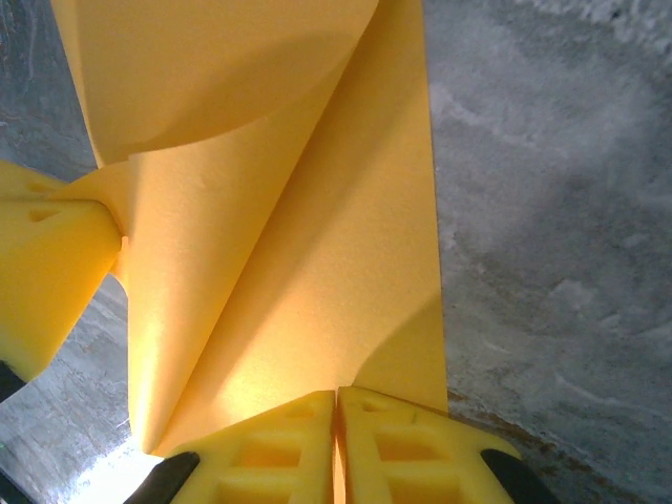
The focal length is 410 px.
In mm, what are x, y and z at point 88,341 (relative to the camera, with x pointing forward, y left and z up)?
(163, 100, -36)

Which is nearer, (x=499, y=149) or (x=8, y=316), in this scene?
(x=499, y=149)

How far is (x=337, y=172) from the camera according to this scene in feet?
0.24

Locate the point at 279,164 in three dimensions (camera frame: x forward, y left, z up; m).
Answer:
(0.078, 0.011, 0.017)

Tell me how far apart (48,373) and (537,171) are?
23.4 cm

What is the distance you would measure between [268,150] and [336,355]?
0.04 m

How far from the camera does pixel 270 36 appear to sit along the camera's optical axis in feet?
0.24

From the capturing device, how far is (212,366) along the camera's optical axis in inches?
4.39

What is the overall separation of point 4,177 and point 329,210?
81 mm

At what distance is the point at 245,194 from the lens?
8.1cm

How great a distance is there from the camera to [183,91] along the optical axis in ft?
0.29

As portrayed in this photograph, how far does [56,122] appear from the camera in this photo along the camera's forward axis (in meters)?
0.13

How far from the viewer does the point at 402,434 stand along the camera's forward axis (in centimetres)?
7.2

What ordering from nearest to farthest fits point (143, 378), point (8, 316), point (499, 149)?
point (499, 149) < point (8, 316) < point (143, 378)

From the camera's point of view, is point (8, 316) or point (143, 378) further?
point (143, 378)

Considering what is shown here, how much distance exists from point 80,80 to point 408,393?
0.12 meters

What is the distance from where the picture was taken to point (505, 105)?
0.06m

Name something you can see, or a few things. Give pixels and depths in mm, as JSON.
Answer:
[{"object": "paper", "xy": [305, 274], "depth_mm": 85}]
